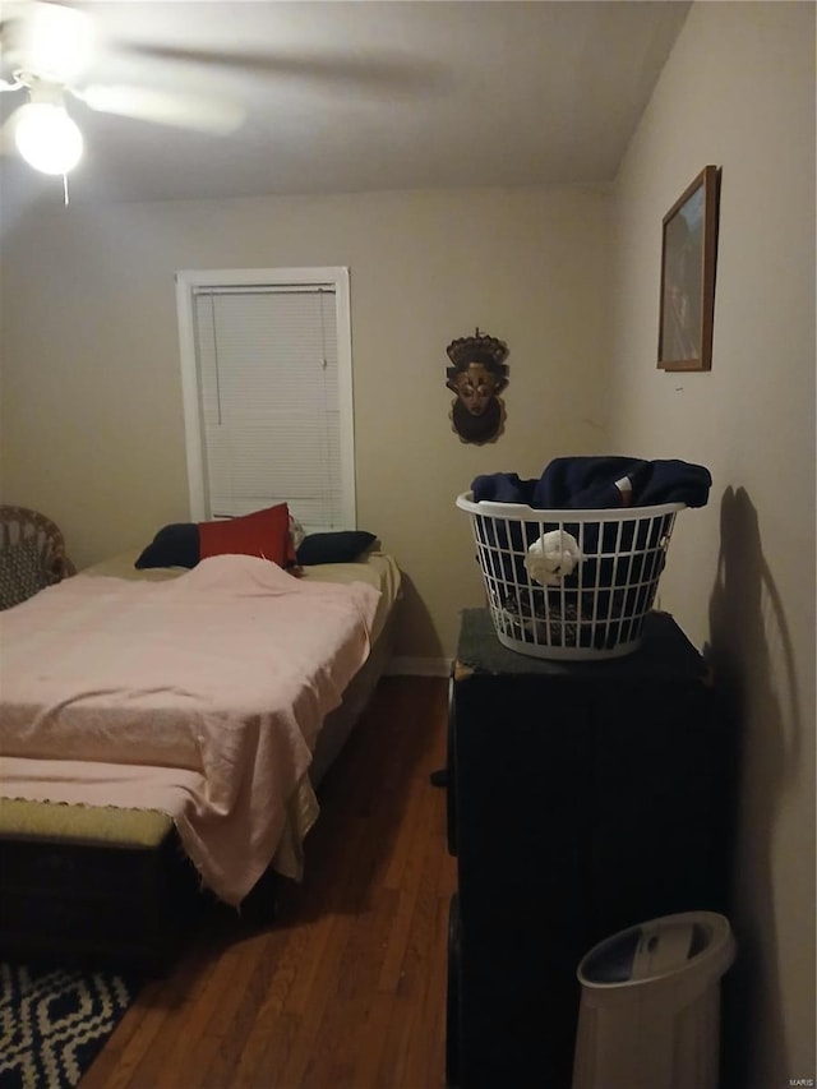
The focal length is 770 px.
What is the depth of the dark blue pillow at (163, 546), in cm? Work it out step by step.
Edge pixels: (136, 559), (199, 559)
Physical size ~ 28.7 cm
Apparent size = 199 - 136 = 63 px
Distance = focal length * physical size / apparent size = 770 * 28.7 / 63 = 350.8 cm
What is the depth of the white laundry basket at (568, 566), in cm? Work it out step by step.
Edge pixels: (456, 504), (682, 506)
Physical size ~ 36.1 cm
Apparent size = sqrt((682 - 456)**2 + (506 - 504)**2) = 226 px
Distance = focal length * physical size / apparent size = 770 * 36.1 / 226 = 123.0 cm
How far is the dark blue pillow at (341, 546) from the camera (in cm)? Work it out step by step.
Edge pixels: (296, 551), (375, 545)
Physical size ~ 36.2 cm
Apparent size = sqrt((375 - 296)**2 + (551 - 545)**2) = 79 px
Distance = focal length * physical size / apparent size = 770 * 36.2 / 79 = 352.8 cm
